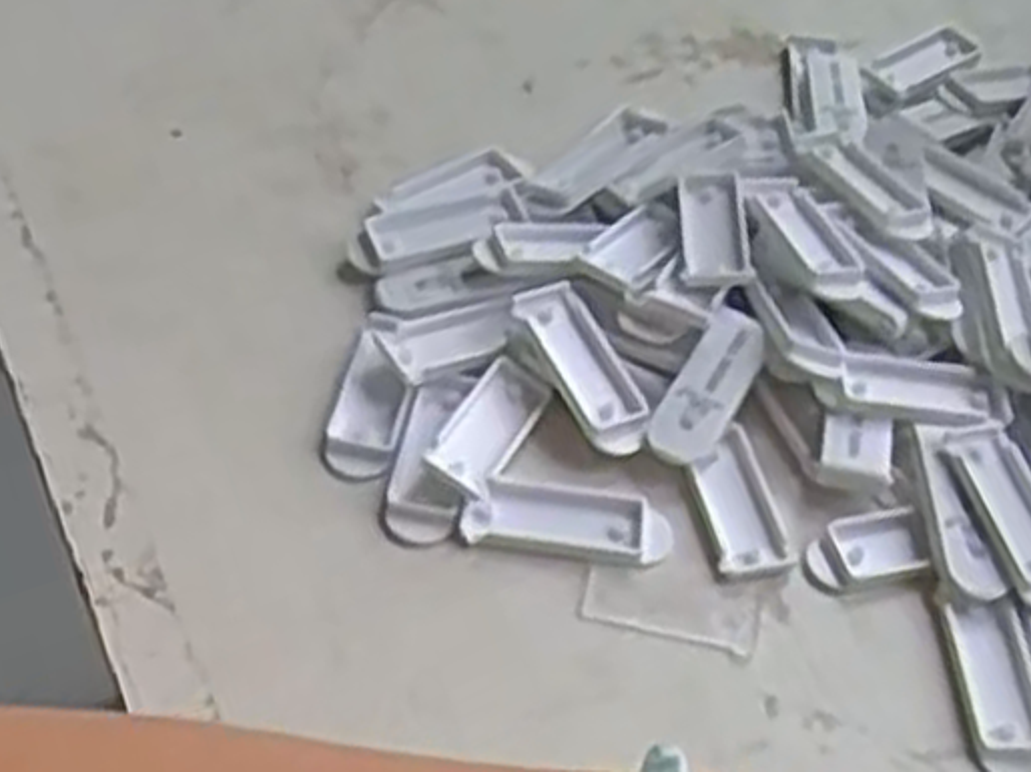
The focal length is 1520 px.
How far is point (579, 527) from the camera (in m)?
0.417
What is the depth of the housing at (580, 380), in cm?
44.5
